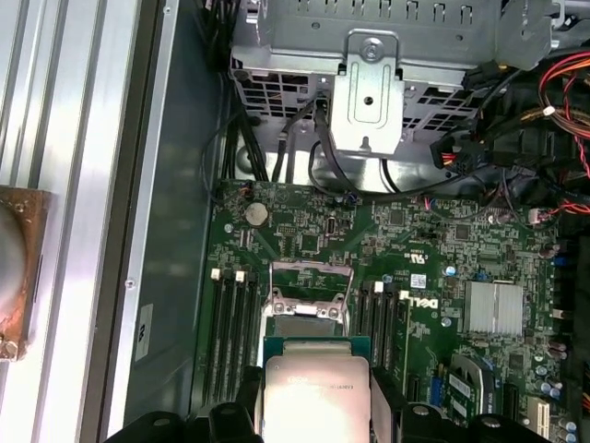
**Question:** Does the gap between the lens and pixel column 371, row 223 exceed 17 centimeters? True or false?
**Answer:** True.

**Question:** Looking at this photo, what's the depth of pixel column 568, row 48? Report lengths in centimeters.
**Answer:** About 22.5 centimeters.

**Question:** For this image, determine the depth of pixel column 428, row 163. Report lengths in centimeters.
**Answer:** About 33.9 centimeters.

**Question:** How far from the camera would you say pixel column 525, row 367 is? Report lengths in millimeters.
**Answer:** About 306 millimeters.

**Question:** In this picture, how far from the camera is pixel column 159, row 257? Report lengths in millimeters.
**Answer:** About 206 millimeters.

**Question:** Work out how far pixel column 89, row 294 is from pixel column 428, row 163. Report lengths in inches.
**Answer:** About 13.4 inches.

